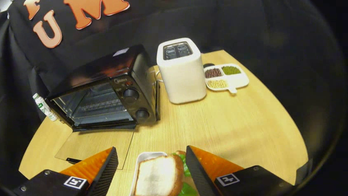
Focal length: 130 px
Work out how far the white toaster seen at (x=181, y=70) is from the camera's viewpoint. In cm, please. 31.5 cm
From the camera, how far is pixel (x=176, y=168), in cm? 19.4 cm
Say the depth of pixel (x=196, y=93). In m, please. 0.367 m
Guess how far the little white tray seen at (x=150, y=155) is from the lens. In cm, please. 24.3 cm
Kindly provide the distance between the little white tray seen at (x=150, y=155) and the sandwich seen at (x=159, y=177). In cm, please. 6.6 cm
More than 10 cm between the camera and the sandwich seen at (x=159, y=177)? yes
